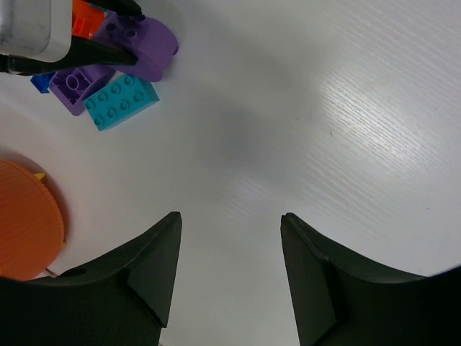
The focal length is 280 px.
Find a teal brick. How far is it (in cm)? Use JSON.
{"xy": [130, 94], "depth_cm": 25.0}
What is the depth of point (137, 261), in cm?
8.3
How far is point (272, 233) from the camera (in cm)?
28.4
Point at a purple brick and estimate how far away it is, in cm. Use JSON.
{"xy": [141, 34], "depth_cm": 21.5}
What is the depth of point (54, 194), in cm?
32.7
